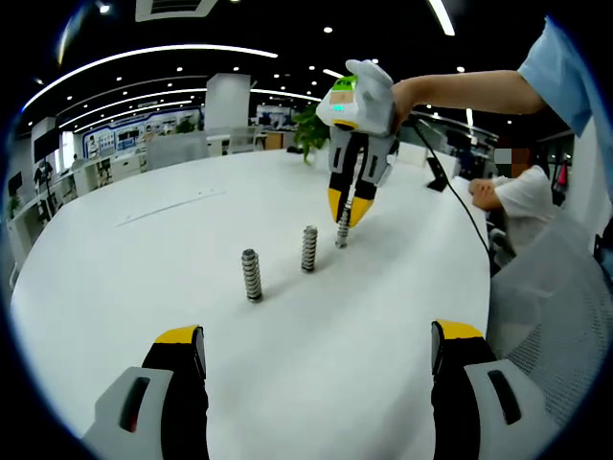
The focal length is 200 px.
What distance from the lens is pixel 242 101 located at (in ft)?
13.813

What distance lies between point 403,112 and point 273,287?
10.68 inches

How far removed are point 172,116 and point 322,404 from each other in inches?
263.56

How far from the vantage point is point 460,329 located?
0.076 meters

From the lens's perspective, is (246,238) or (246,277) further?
(246,238)

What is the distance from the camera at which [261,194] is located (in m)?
0.474

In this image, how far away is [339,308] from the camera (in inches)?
7.91

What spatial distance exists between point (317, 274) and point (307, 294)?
37 millimetres

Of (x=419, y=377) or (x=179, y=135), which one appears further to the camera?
(x=179, y=135)

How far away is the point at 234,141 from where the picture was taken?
2.614m

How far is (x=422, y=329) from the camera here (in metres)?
0.176

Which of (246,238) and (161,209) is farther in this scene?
(161,209)

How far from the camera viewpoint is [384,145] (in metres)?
0.214

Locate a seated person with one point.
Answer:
[521, 196]

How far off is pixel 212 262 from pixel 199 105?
646.5 cm

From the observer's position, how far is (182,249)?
0.255 meters

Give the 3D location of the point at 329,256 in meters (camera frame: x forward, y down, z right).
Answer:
(0.280, 0.031, 0.020)

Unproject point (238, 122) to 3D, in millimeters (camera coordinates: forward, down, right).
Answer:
(4400, -2851, -1981)
